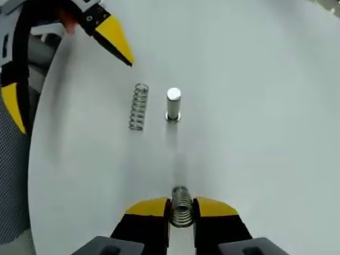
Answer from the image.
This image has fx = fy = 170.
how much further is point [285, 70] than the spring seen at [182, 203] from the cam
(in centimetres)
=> 10.2
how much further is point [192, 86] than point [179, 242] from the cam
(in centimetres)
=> 5.0
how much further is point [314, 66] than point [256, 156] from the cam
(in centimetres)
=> 4.1
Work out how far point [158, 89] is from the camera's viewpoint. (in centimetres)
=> 20.6
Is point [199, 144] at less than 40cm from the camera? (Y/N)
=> Y
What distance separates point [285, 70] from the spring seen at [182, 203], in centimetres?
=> 24.7
